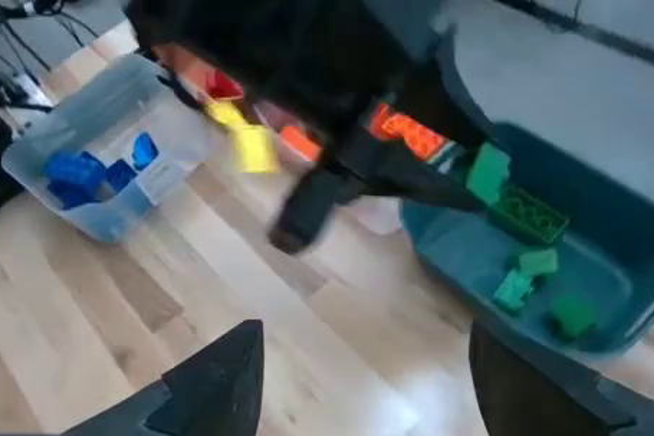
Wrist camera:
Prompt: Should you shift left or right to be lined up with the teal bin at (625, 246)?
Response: right

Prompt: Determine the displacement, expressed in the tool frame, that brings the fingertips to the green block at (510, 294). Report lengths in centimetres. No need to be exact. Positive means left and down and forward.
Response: (-15, 11, 26)

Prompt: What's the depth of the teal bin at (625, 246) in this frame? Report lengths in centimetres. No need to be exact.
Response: 40

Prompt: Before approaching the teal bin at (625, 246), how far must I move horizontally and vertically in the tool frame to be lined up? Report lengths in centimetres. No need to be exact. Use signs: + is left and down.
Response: (-26, 7)

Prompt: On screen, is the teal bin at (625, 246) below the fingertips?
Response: no

